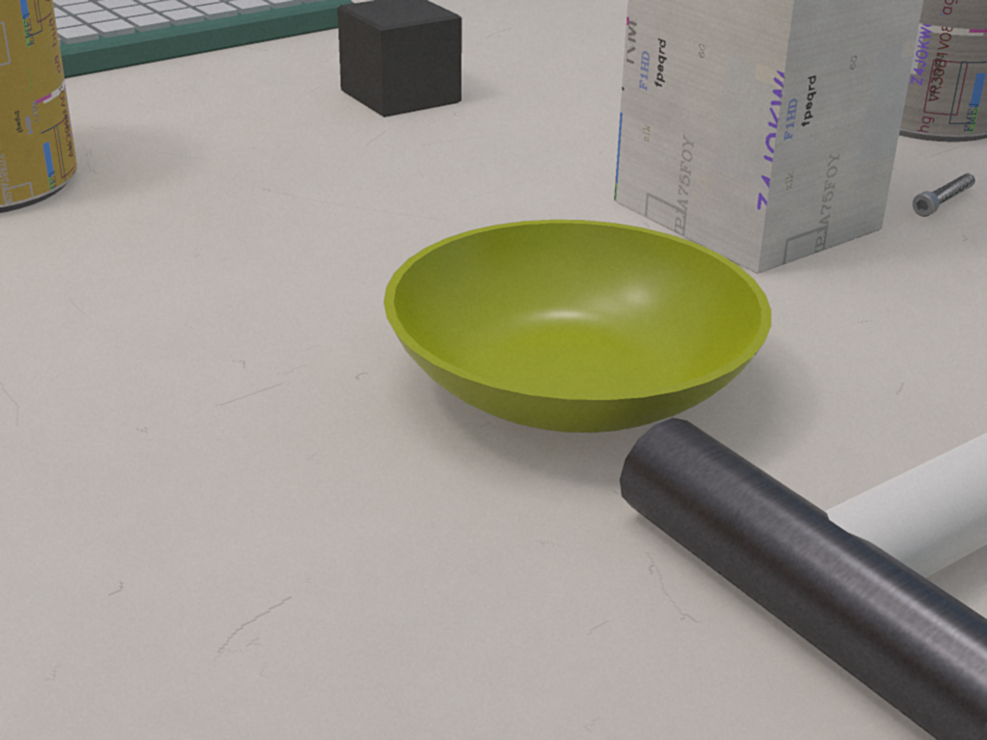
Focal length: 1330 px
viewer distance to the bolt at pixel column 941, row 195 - 525mm
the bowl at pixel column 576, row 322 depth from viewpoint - 433mm
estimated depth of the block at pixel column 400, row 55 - 596mm
